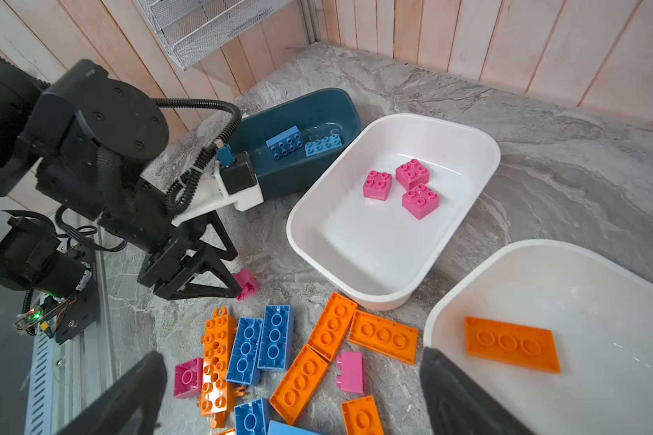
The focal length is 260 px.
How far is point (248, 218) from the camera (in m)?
0.438
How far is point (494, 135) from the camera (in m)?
0.377
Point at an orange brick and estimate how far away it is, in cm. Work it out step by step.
Location: (335, 320)
Opposite edges: (318, 320), (346, 333)
Apparent size = sqrt((346 - 318)**2 + (333 - 320)**2) = 31 px
Real size ~ 3.3 cm
Distance = focal length * real size / apparent size = 260 * 3.3 / 31 = 27.7 cm
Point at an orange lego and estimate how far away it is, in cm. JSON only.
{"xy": [522, 346], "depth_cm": 22.7}
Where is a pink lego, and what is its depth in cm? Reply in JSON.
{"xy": [351, 381], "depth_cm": 23.9}
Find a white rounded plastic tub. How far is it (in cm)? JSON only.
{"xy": [358, 237], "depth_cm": 35.1}
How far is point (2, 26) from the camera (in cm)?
48.0
